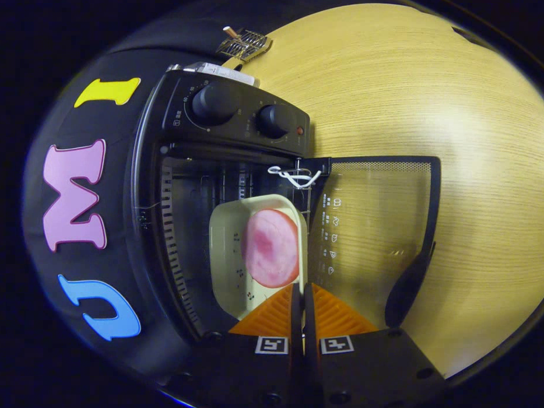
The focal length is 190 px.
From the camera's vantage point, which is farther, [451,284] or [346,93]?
[346,93]

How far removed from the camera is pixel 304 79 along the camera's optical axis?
22.4cm

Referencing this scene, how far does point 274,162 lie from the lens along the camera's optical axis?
176 millimetres

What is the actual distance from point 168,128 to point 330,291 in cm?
27.1

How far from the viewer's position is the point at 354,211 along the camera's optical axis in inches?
7.71

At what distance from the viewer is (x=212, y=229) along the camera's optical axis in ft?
0.732

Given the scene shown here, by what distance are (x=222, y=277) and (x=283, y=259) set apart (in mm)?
104

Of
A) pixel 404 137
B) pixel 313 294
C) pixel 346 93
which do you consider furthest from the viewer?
pixel 346 93

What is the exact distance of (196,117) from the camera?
10.8 centimetres

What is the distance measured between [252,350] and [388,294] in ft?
0.620

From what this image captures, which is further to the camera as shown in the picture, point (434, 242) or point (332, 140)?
point (332, 140)

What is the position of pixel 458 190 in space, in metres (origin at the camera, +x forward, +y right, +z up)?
(0.114, 0.172, 0.018)

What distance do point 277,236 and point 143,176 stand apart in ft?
0.406

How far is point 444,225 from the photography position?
127mm

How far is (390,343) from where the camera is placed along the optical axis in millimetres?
46

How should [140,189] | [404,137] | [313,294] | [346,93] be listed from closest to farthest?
[140,189]
[313,294]
[404,137]
[346,93]

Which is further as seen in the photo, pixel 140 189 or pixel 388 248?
pixel 388 248

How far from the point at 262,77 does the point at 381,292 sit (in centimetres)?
43.6

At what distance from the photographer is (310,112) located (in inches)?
8.87

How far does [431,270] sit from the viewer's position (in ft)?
0.442

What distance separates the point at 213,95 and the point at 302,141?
4.30 inches

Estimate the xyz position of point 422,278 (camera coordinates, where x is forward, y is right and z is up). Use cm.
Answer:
(14.0, 15.5, -9.0)

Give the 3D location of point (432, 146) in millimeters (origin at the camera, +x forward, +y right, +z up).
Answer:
(128, 151, 68)
